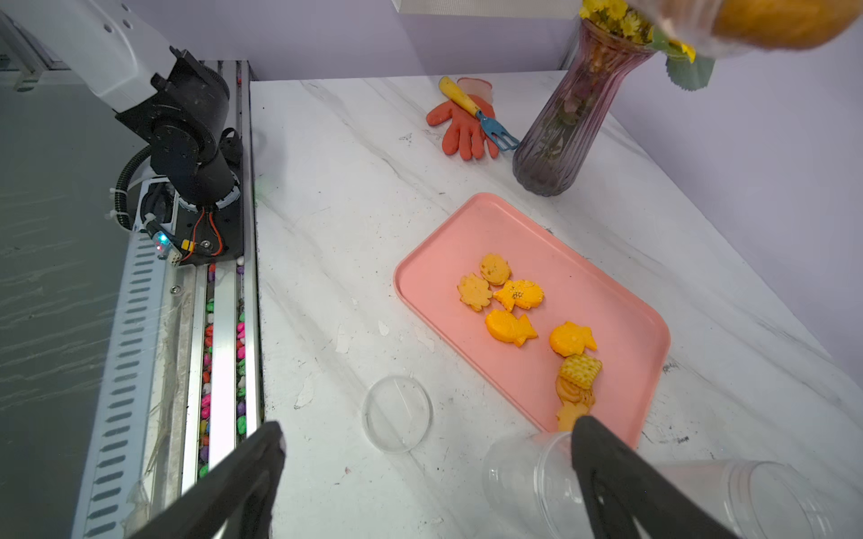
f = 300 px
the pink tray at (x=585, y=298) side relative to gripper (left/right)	Right.
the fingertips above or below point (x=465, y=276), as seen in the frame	Below.
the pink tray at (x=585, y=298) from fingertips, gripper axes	20.9 centimeters right; 13.0 centimeters down; 27.8 centimeters forward.
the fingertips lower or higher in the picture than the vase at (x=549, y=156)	Lower.
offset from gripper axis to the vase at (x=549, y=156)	17.5 centimeters right; 2.2 centimeters up.
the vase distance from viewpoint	43.8 centimeters.
